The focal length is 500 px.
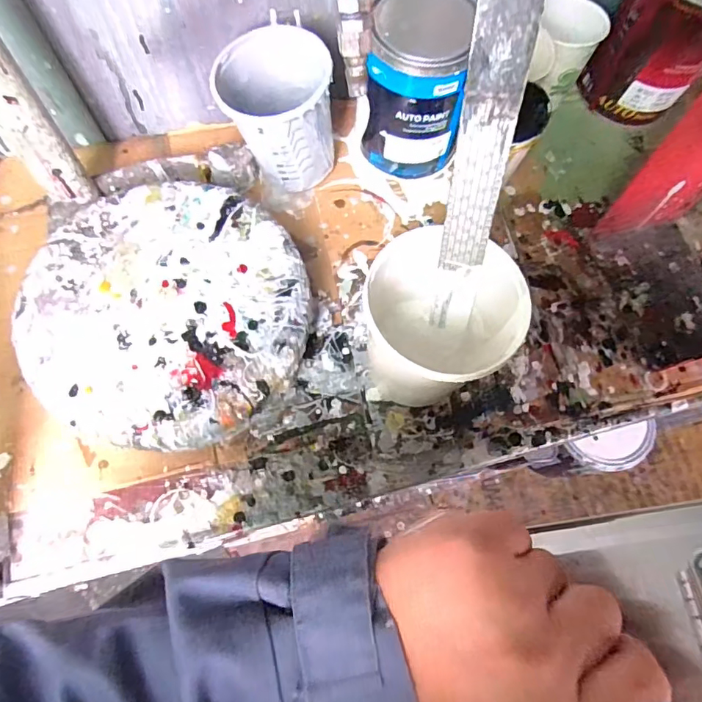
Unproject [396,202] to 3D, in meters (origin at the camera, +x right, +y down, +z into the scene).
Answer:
(0.046, -0.151, 0.505)

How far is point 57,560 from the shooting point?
0.40m

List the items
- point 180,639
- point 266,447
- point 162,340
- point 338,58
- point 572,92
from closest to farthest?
1. point 180,639
2. point 162,340
3. point 266,447
4. point 338,58
5. point 572,92

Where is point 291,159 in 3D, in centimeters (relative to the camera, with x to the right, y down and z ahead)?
(-5.4, -17.4, 45.2)

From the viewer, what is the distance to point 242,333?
38.1 cm

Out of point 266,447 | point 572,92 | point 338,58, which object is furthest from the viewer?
point 572,92

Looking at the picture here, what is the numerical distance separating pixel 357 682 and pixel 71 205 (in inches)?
17.82

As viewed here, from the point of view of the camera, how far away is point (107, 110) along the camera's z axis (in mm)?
483

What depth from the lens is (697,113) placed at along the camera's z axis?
0.37 metres

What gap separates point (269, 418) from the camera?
42.8cm

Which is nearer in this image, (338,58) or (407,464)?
(407,464)

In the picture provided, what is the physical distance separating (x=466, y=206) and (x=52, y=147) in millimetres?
338

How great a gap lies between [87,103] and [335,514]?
0.73 metres

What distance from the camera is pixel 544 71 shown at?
18.54 inches

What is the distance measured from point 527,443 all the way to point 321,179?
0.32m

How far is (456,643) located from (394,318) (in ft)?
0.94

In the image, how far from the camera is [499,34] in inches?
10.05

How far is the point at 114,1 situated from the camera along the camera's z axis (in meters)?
0.39

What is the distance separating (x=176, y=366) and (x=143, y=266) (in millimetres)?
91

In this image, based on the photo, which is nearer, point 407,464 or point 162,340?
point 162,340

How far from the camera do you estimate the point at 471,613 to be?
18.1 centimetres

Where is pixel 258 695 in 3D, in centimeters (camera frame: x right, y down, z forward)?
(-3.5, 13.0, 18.7)

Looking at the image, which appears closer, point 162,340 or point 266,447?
point 162,340
